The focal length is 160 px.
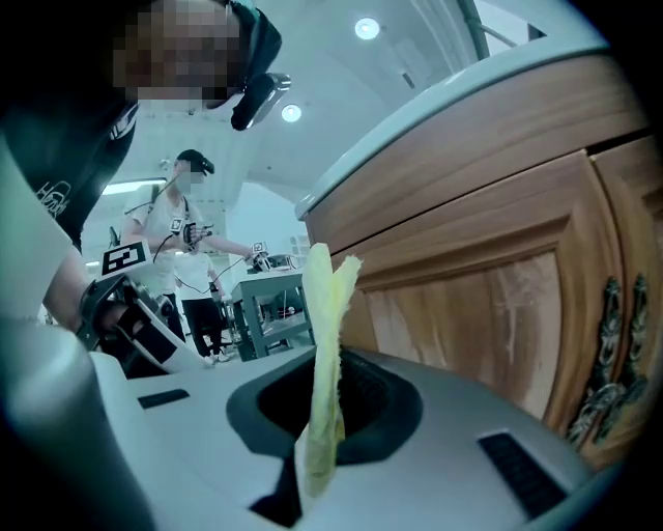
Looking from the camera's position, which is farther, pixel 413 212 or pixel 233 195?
pixel 233 195

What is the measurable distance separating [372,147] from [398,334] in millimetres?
180

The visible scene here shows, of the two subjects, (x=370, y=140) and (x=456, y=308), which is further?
(x=370, y=140)

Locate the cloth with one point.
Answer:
(329, 302)

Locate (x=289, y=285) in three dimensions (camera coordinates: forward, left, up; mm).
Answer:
(890, 245, -107)

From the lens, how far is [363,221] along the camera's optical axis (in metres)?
0.149

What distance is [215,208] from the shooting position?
2826mm

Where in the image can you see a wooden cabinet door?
(497, 302)

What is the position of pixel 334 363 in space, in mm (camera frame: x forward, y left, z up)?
(76, -1, -52)

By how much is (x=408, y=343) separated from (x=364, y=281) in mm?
76

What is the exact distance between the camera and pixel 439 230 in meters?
0.099

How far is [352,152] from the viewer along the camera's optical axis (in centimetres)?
13.9

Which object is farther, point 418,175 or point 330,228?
point 330,228

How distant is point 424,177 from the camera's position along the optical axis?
0.099m

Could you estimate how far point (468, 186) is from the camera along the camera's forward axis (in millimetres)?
78

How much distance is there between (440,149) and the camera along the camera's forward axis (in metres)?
0.085

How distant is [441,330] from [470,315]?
27 millimetres

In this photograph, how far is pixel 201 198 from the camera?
2.513 metres

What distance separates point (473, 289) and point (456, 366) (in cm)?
6.8
